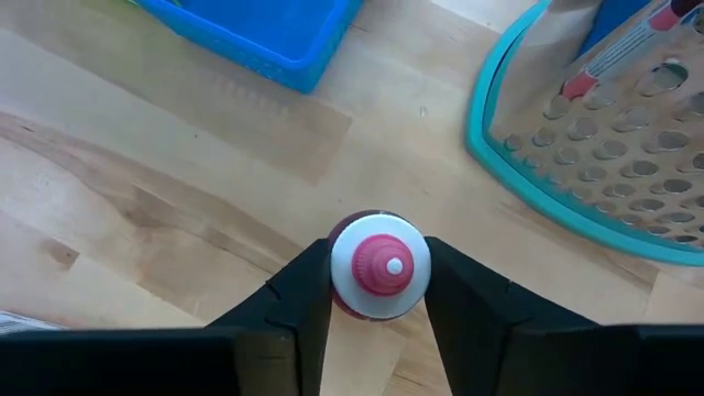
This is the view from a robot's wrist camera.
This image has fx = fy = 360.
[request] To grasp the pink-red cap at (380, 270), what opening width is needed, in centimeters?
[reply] 1.6 centimeters
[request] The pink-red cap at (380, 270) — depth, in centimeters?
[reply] 9.0 centimeters
